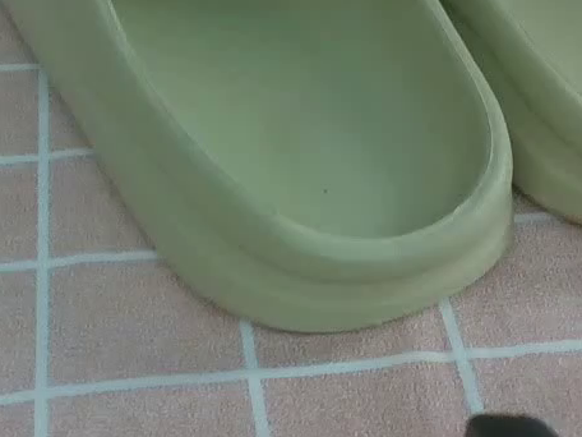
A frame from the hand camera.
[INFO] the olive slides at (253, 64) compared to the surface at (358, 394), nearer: the surface at (358, 394)
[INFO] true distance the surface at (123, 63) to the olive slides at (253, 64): 52 mm
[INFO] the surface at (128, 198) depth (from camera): 285 mm
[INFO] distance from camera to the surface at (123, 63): 273 mm
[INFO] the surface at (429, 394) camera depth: 259 mm
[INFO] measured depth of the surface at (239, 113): 302 mm
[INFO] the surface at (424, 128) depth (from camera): 290 mm
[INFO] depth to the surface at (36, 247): 284 mm
